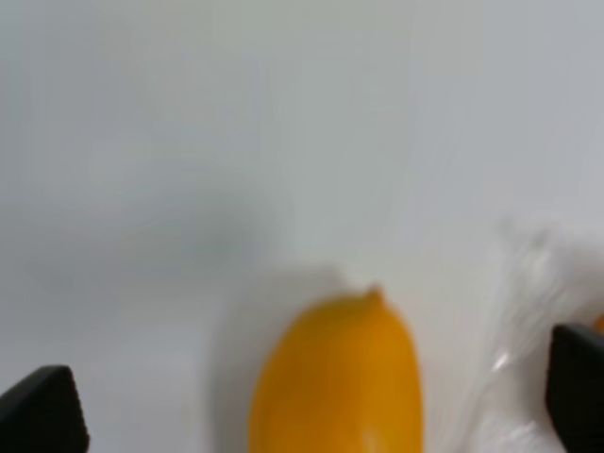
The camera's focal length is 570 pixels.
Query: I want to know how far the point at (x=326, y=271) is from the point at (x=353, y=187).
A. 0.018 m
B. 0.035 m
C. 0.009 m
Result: B
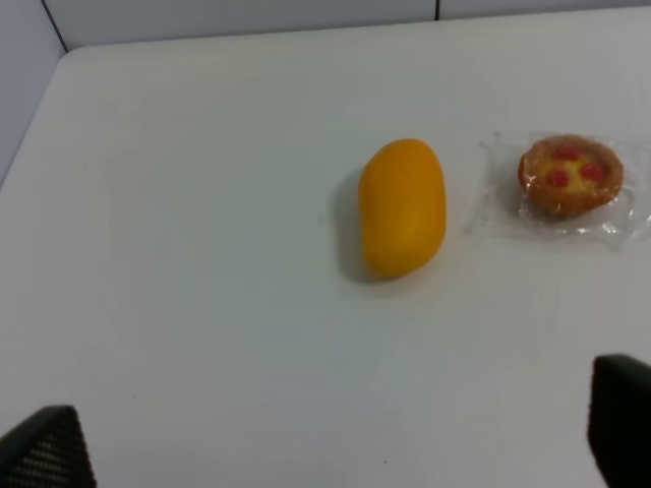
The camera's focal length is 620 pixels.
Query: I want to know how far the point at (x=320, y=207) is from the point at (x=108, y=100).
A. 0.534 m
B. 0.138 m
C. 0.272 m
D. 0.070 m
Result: C
